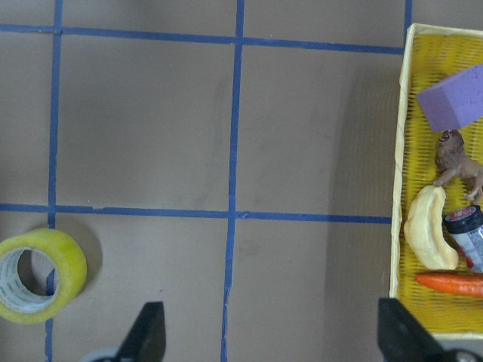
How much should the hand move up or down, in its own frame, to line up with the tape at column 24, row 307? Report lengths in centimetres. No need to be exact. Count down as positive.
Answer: 13
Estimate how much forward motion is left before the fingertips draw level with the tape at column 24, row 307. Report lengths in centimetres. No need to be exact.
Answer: 27
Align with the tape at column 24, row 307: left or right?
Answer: left
